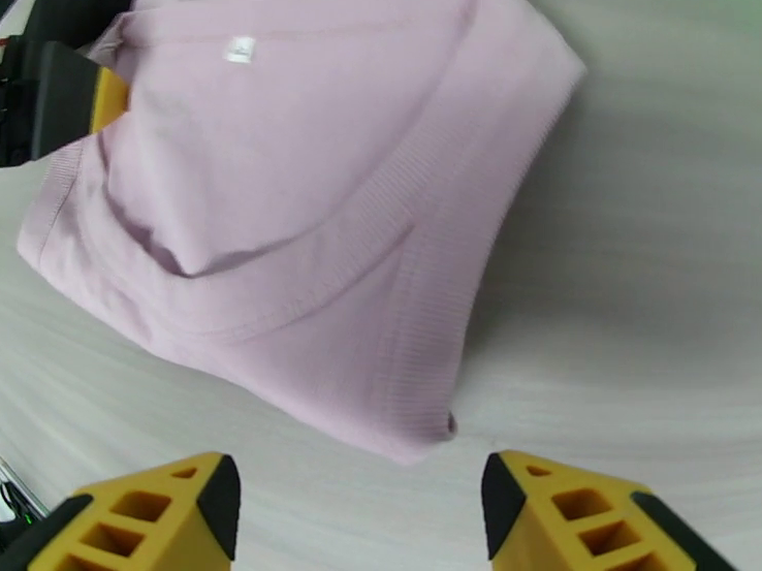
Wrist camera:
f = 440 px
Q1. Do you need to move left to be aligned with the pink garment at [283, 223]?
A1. yes

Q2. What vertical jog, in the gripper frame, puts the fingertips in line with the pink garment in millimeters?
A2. up 18 millimetres

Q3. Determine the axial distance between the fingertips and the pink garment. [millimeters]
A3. 106 millimetres

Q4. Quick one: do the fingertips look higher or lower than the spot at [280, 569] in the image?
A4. higher

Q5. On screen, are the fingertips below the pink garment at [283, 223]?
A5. yes

